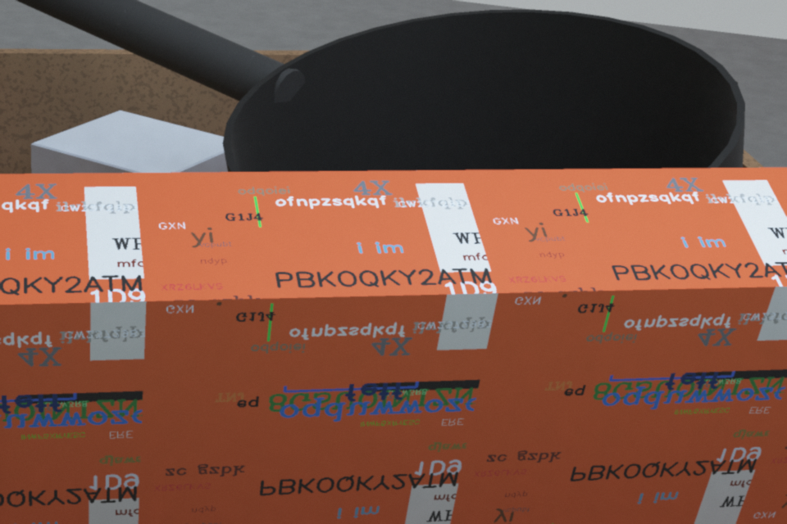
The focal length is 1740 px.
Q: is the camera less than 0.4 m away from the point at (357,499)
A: nope
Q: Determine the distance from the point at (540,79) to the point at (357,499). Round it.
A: roughly 0.28 m
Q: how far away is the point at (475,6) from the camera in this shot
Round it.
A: roughly 5.30 m
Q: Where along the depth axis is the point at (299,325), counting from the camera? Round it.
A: roughly 0.49 m
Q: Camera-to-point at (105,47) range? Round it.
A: roughly 4.65 m
